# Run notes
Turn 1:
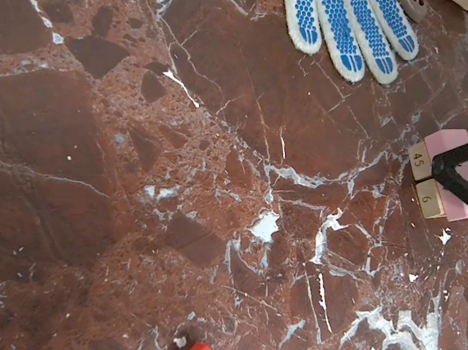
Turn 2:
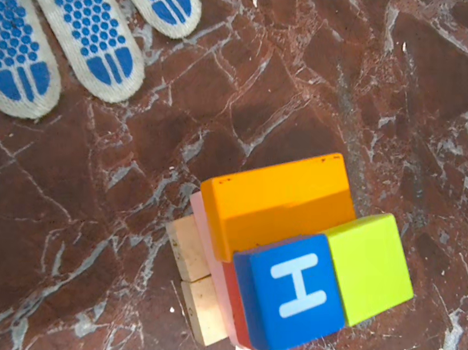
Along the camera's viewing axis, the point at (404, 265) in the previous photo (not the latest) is 10.6 inches out.
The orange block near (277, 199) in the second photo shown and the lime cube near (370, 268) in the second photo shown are 1.5 inches apart.
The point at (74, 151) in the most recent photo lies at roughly 6.2 inches from the camera.
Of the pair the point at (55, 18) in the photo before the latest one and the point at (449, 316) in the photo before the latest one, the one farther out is the point at (449, 316) in the photo before the latest one.
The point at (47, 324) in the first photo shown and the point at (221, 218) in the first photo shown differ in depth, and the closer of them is the point at (47, 324) in the first photo shown.
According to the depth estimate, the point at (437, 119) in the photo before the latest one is 13.1 inches from the camera.
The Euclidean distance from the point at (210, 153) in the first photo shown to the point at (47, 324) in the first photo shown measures 4.6 inches.
